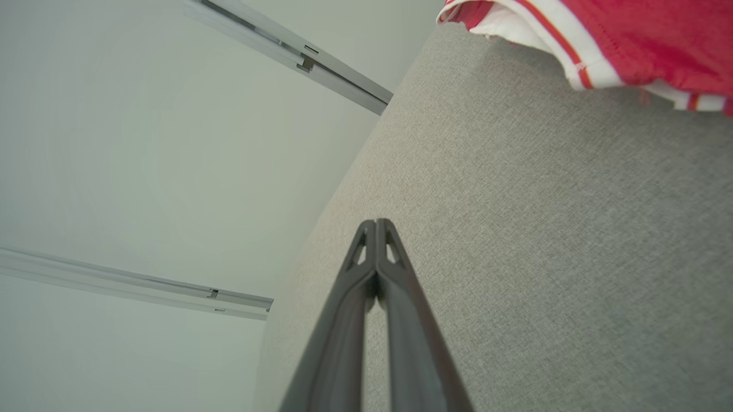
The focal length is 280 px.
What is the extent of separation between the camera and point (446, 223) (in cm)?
23.3

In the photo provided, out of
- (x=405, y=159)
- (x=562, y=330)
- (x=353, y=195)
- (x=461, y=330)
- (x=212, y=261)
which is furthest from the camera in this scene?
(x=212, y=261)

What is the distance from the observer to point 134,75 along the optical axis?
26.15 inches

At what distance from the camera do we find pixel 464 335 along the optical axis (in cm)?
19.4

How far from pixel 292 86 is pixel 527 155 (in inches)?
27.26

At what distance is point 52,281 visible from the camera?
907mm

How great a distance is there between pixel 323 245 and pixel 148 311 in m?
0.880

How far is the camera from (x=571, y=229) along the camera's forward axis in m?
0.155

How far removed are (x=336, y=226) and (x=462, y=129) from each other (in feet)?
0.845

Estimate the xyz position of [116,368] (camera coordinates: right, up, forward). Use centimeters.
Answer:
(-89.5, -58.6, 96.9)

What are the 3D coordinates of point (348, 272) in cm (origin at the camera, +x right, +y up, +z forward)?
(-0.5, -1.9, 8.1)

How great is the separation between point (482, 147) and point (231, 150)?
778 mm

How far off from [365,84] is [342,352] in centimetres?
79.4

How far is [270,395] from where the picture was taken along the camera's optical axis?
0.487 metres

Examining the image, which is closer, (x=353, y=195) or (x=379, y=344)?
(x=379, y=344)

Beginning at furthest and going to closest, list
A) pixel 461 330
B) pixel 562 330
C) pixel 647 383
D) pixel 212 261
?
pixel 212 261 > pixel 461 330 > pixel 562 330 > pixel 647 383

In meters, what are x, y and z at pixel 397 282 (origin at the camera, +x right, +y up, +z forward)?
(0.008, -0.020, 0.074)

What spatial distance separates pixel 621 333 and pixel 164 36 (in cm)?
89.3

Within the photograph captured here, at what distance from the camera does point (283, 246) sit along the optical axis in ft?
3.546

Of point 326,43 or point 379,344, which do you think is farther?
point 326,43

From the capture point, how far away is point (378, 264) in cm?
8.2

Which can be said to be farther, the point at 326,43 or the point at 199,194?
the point at 199,194

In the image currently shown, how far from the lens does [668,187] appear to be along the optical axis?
0.125 metres
